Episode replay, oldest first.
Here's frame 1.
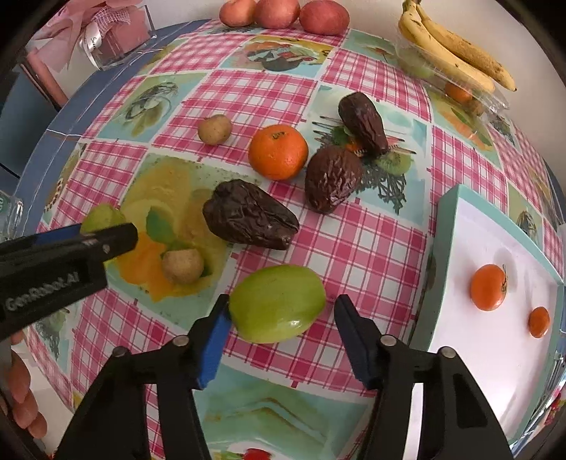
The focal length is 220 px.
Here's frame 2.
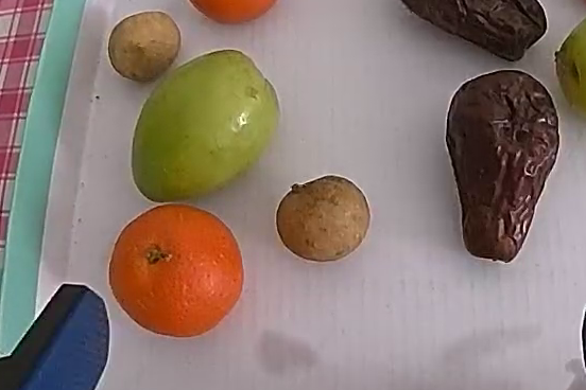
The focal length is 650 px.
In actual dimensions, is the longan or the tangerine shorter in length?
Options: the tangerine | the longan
the longan
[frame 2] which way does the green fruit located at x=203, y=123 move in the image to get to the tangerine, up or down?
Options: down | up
down
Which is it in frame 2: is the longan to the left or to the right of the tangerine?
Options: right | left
right
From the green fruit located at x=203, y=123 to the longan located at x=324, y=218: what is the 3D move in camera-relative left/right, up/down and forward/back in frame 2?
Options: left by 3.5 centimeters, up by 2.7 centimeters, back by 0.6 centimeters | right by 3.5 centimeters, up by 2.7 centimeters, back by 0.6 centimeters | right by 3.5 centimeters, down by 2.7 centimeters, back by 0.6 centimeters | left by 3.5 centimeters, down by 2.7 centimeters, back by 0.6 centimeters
right by 3.5 centimeters, down by 2.7 centimeters, back by 0.6 centimeters
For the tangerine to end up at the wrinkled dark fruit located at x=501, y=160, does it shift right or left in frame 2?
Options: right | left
right
